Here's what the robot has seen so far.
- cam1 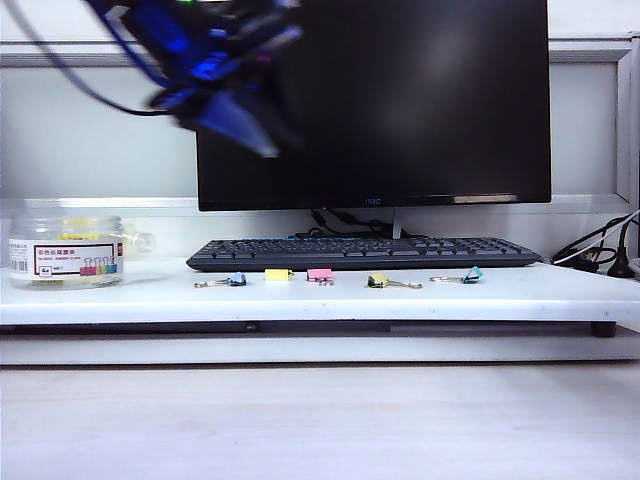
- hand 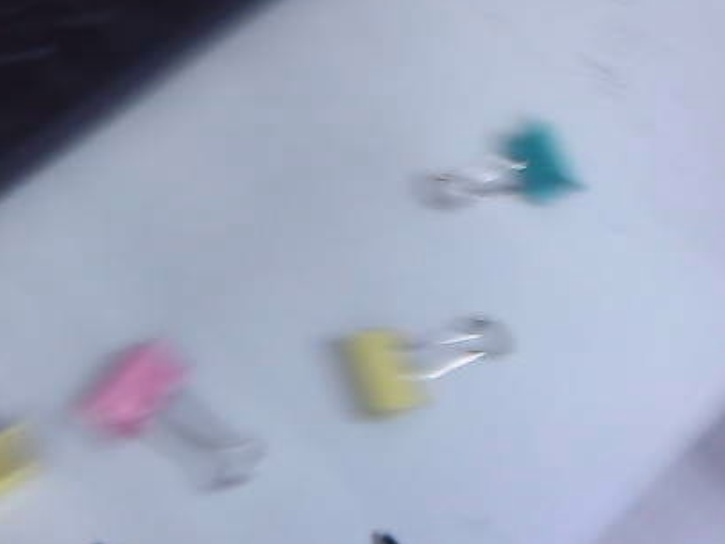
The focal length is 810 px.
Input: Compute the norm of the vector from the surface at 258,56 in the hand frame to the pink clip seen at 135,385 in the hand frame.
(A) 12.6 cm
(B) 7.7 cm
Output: (A)
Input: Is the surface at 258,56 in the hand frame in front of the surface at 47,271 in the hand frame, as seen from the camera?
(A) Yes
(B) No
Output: (B)
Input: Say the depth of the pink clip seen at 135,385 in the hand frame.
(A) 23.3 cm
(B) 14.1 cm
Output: (A)
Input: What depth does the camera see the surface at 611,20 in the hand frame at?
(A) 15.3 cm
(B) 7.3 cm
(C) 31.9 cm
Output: (C)
